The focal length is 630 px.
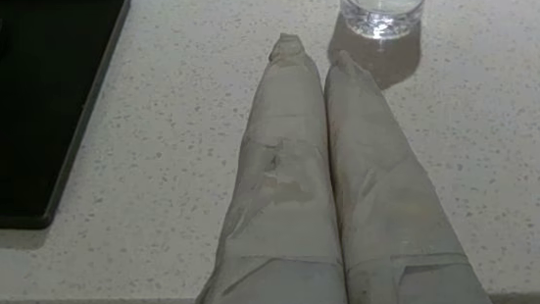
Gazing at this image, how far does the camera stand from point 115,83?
435 millimetres

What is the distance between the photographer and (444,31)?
0.463m

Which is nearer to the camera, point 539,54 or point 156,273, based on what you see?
point 156,273

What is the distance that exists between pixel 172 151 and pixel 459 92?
193mm

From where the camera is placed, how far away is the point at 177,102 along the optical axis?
420 millimetres

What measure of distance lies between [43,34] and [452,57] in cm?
30.2

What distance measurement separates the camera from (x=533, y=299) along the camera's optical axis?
1.055 feet

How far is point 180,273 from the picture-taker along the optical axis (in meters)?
0.333

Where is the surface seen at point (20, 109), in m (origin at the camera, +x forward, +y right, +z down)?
(0.413, -0.165, -0.028)

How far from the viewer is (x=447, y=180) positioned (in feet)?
1.207

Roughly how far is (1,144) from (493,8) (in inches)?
14.57

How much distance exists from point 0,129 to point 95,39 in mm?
103

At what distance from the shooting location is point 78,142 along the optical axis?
39.2cm

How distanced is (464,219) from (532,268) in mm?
43

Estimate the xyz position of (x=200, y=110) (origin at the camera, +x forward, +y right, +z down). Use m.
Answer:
(0.415, -0.045, -0.028)

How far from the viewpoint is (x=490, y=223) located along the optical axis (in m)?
0.347

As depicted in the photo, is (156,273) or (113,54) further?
(113,54)

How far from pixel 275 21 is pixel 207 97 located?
9.9 cm

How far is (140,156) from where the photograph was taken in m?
0.387

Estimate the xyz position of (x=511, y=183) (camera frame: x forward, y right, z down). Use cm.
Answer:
(36.5, 14.0, 1.8)
